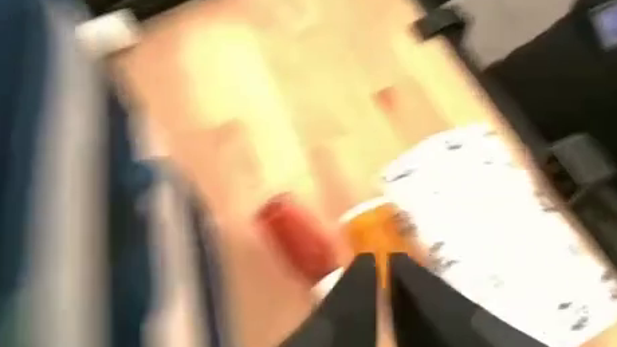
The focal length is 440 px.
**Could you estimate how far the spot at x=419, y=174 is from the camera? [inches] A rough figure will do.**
13 inches.

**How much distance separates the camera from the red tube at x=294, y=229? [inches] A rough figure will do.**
14 inches.

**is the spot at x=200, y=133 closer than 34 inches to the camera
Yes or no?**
Yes.

